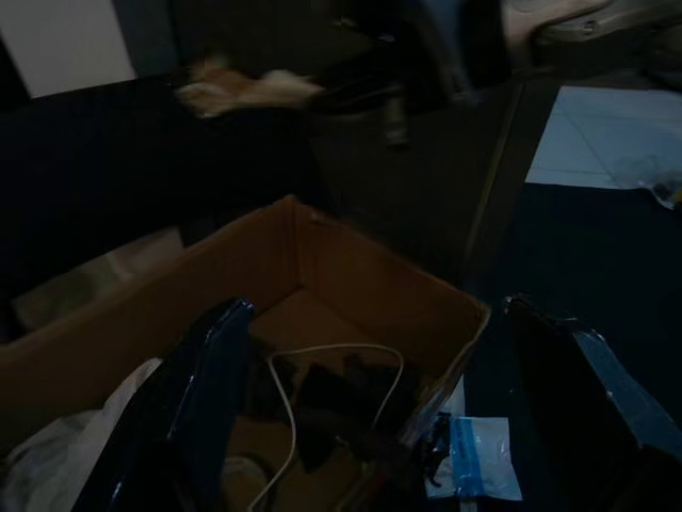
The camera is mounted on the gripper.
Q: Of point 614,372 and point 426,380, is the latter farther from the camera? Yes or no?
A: Yes.
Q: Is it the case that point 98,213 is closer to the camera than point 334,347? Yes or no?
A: Yes.
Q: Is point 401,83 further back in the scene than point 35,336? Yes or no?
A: No.
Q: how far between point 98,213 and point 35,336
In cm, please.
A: About 14.7 centimetres.
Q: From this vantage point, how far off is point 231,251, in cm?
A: About 52.5 centimetres.
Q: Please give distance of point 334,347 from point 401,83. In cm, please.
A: About 38.6 centimetres.
